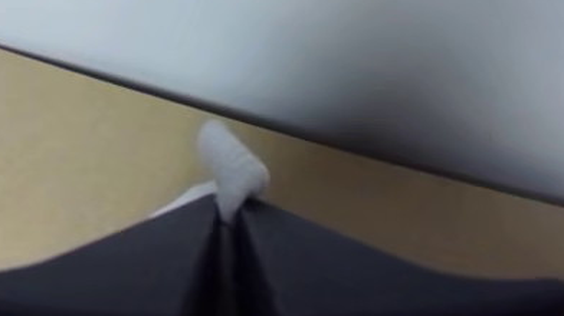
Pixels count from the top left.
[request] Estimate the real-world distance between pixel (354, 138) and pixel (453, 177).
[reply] 16.4 cm
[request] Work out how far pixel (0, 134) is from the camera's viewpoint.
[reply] 37.6 cm
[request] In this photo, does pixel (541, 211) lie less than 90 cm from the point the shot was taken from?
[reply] yes
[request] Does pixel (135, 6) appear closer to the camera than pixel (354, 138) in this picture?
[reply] yes
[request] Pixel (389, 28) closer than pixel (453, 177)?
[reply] yes
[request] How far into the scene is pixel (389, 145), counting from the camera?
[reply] 53.8 cm
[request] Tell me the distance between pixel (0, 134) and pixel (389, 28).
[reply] 33.4 cm
